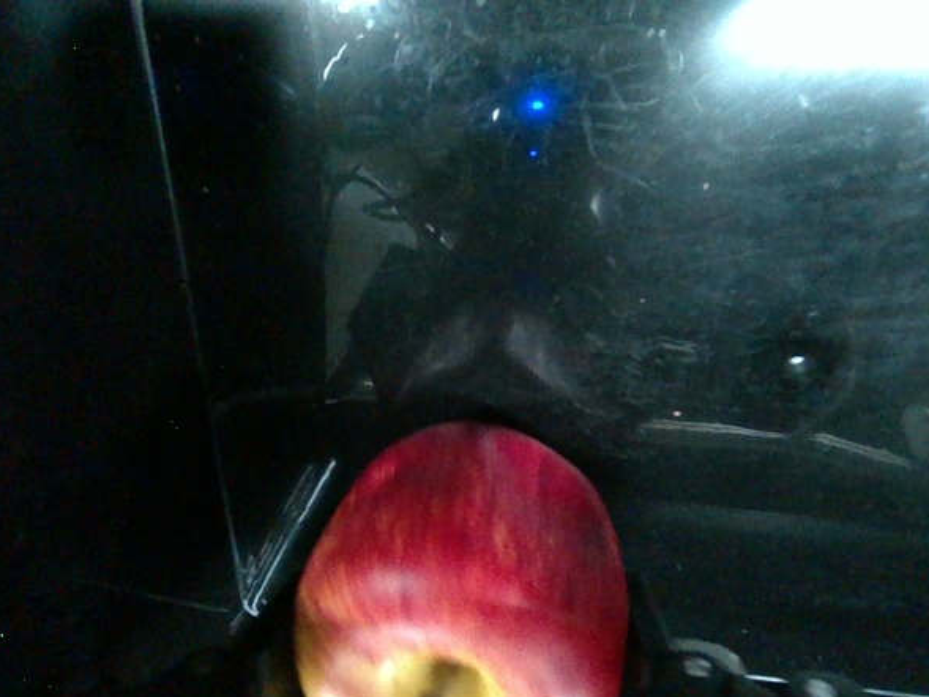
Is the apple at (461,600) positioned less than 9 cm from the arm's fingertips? Yep
